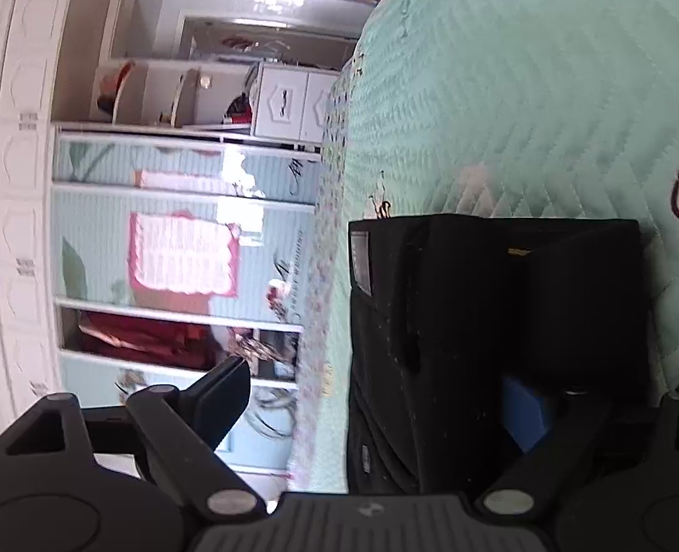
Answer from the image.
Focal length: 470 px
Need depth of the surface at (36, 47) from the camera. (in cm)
The surface at (36, 47) sits about 200.4 cm away.
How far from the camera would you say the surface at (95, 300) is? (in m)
The depth is 2.472 m.
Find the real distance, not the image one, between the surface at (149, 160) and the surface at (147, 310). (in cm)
approx 82.8 cm
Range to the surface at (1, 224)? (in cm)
Somewhere near 225.8 cm.
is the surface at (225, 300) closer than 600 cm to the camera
Yep
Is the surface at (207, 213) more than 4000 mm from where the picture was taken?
Nope
